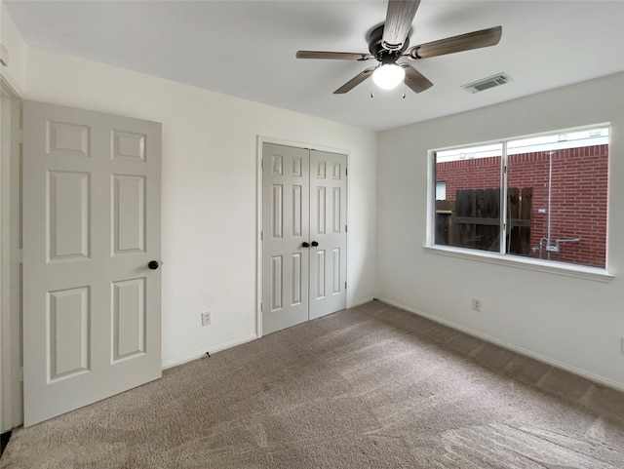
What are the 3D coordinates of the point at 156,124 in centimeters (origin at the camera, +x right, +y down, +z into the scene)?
(-121, -85, 220)

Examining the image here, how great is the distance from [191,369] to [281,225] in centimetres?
161

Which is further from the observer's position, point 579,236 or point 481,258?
point 481,258

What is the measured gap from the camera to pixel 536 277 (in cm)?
266

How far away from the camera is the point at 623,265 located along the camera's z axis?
7.20 ft

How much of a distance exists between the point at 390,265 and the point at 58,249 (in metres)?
3.56

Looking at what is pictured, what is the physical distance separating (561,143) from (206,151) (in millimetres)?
3237

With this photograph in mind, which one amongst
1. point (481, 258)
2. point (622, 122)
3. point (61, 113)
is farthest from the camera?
point (481, 258)

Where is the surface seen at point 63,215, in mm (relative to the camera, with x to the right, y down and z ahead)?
(-1650, -123, 1887)

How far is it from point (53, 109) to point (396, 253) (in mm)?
3707

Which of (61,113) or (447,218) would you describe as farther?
(447,218)

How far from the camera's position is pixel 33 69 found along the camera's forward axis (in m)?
1.87

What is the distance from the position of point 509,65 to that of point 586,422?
8.23 ft

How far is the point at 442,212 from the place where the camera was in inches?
140

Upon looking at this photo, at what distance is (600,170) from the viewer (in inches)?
92.8

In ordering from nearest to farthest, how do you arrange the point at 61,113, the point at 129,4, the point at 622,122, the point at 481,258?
the point at 129,4
the point at 61,113
the point at 622,122
the point at 481,258

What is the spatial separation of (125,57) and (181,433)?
257 centimetres

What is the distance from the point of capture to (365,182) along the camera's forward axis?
3.99 metres

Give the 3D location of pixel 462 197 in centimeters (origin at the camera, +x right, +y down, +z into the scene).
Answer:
(179, -44, 337)

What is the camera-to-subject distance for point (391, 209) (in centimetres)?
399

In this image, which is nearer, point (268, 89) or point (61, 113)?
point (61, 113)

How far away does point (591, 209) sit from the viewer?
2420 millimetres

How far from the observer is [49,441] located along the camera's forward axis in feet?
5.59
